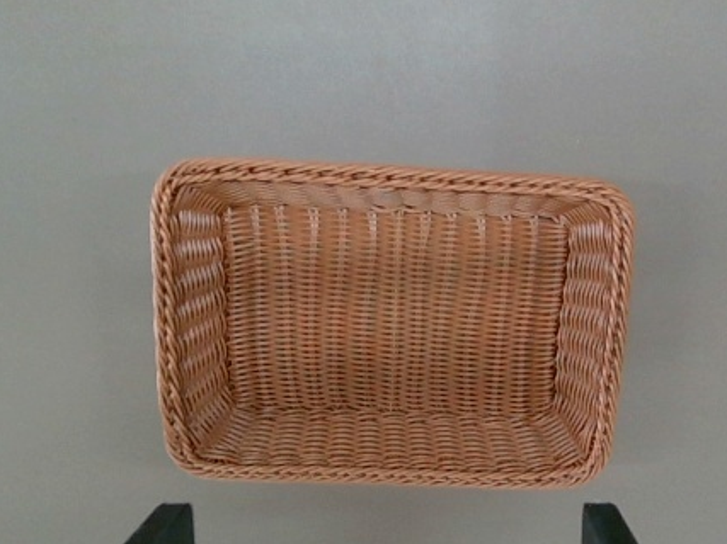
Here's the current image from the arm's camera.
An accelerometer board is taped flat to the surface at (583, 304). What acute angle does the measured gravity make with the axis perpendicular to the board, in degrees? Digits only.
66
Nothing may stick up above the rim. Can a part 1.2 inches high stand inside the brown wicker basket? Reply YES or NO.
YES
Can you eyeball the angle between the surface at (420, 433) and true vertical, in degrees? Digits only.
23
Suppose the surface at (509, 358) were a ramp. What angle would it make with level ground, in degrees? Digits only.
1
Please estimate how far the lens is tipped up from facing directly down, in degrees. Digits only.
13
